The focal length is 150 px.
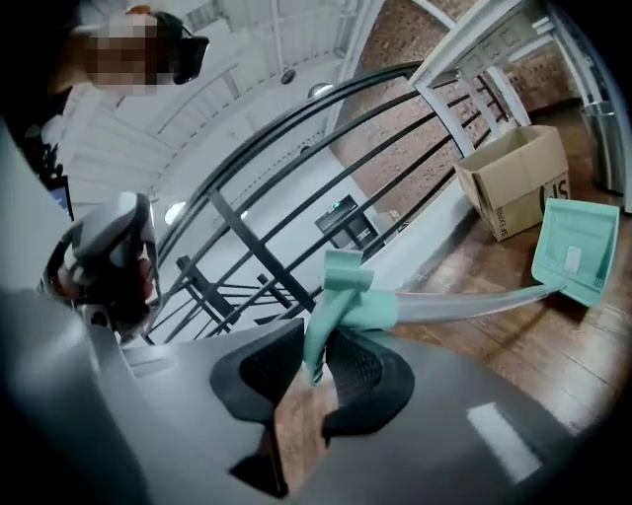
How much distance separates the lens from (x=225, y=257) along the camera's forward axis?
498.3 cm

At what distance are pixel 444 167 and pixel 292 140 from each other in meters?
4.32

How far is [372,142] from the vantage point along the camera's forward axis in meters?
3.21

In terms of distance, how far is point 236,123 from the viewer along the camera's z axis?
2.14m

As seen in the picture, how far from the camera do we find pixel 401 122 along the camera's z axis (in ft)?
6.98

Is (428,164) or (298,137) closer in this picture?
(428,164)

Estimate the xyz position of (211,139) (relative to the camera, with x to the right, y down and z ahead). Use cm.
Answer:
(-189.2, -200.9, 199.2)

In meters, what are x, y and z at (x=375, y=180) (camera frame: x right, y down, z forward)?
(1.888, -2.246, 4.369)

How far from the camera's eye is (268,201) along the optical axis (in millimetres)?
5390

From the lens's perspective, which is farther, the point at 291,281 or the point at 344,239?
the point at 344,239

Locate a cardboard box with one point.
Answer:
[513,181]

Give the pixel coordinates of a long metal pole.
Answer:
(475, 302)

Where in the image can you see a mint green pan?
(578, 247)

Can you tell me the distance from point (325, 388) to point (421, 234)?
2.754 feet

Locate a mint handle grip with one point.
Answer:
(346, 295)

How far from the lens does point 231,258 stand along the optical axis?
5060 mm

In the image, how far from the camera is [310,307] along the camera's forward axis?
73.6 centimetres

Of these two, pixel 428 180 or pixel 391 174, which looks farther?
pixel 391 174

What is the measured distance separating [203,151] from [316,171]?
13.247ft

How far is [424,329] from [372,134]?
13.649 ft

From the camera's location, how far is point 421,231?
26.99 inches
